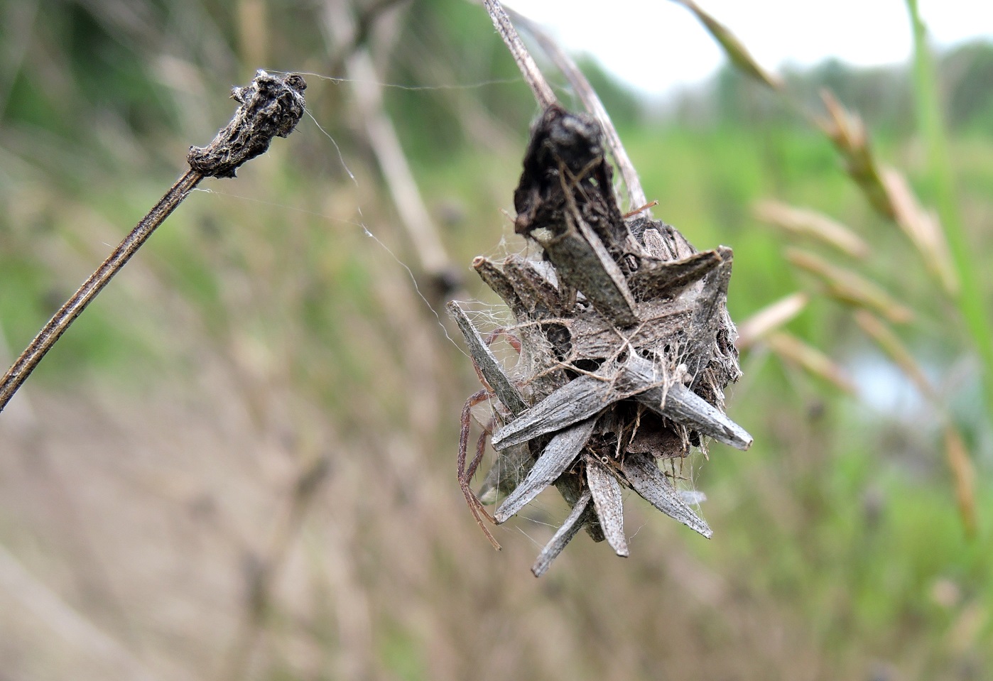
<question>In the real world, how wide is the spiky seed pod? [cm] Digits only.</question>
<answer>2</answer>
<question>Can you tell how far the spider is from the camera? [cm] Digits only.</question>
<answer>7</answer>
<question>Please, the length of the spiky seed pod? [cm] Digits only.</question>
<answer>3</answer>
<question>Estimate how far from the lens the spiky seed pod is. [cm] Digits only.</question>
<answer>6</answer>
